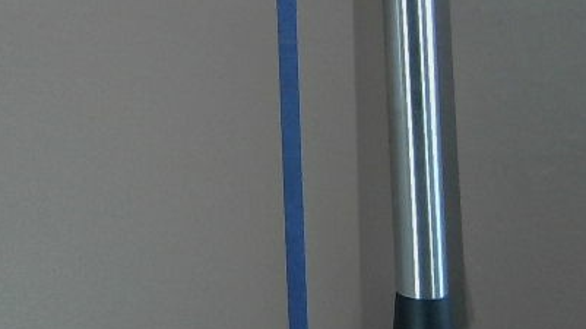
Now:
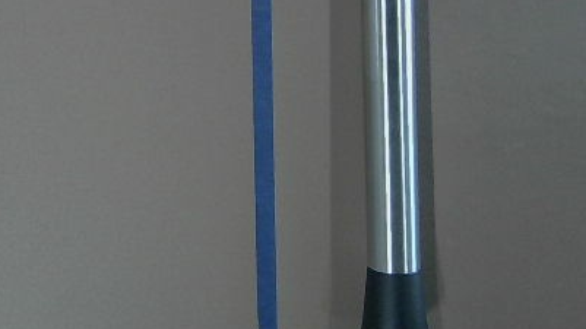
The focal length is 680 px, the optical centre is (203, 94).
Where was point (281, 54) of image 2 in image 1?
[307, 86]
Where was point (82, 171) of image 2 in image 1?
[119, 199]
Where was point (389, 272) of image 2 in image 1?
[417, 298]
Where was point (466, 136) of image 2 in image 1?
[492, 163]
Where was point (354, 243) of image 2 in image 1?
[382, 268]
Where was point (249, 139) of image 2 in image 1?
[277, 167]
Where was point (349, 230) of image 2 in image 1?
[377, 255]
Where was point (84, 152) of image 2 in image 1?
[120, 181]
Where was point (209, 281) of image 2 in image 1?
[241, 305]
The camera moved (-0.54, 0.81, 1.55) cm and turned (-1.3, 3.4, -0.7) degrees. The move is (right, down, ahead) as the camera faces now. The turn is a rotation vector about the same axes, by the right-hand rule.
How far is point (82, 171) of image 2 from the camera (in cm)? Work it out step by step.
In image 1: (119, 199)
Lens distortion: small
Without the rotation = (119, 199) rotated by (1.3, -3.4, 0.7) degrees = (77, 183)
Disparity in y = 183 − 171 = 12 px
Pixels from centre = 183 − 94 = 89 px
Depth = (focal length × move down − pixels from centre × move ahead) / disparity = (680 × 0.81 − 89 × 1.55) / 12 = (550.8 − 137.95) / 12 = 412.85 / 12 = 34.4 cm
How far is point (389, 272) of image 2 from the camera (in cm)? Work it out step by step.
In image 1: (417, 298)
Lens distortion: small
Without the rotation = (417, 298) rotated by (1.3, -3.4, 0.7) degrees = (370, 280)
Disparity in x = 370 − 389 = -19 px
Pixels from centre = 370 − 203 = 167 px
Depth = (focal length × move right − pixels from centre × move ahead) / disparity = (680 × (-0.54) − 167 × 1.55) / (-19) = (-367.2 − 258.85) / (-19) = -626.05 / (-19) = 32.9 cm
